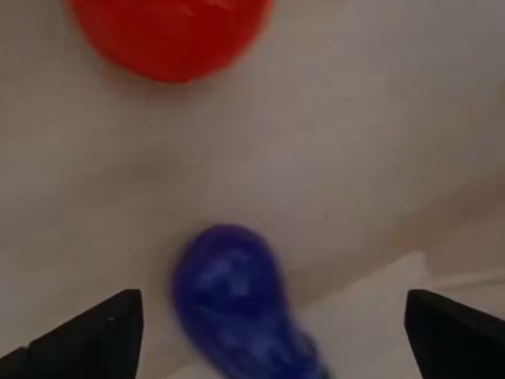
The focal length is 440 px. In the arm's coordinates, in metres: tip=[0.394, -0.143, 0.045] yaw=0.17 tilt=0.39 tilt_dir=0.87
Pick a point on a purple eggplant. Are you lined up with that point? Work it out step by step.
Purple eggplant: at (247, 316)
Spot straight below the gripper: (253, 298)
Offset right in the image ~ -0.002 m
Offset up in the image ~ -0.006 m
Image right, in the arm's axes = (cos(yaw), sin(yaw)) = (cos(0.17), sin(0.17)) = (0.986, 0.169)
Image up, in the arm's axes = (-sin(yaw), cos(yaw)) = (-0.169, 0.986)
Move = offset right * image right + offset up * image up = -0.002 * (0.986, 0.169) + (-0.006) * (-0.169, 0.986) = (-0.001, -0.006) m
Goal = tip + move = (0.394, -0.143) + (-0.001, -0.006) = (0.393, -0.149) m
Distance to move = sqrt((-0.001)**2 + (-0.006)**2) = 0.006 m
Lined up (within 0.02 m)? 0.006 < 0.02, so yes
